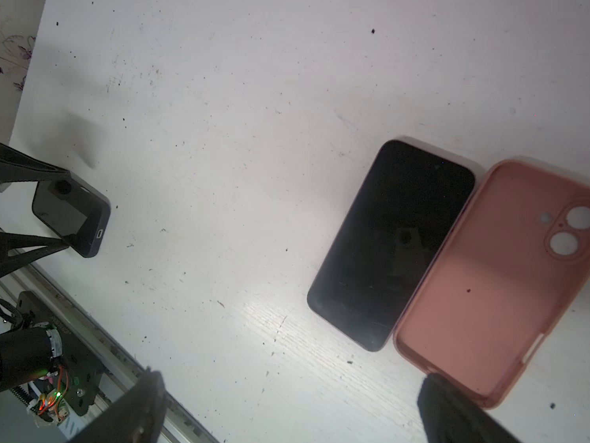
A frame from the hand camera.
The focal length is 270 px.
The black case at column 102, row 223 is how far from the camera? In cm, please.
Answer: Along the camera's viewing axis, the black case is 34.1 cm out.
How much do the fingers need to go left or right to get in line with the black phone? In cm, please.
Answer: The left/right displacement of the black phone relative to the tool tip is 8.0 cm right.
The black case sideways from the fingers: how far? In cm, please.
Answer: I need to move sideways to line up with the black case, and the move is 23.9 cm left.
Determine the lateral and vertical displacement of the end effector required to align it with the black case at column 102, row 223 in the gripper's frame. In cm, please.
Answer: In the tool frame, pointing the fingers straight at the black case at column 102, row 223 calls for a shift of 23.9 cm left and 5.5 cm down.
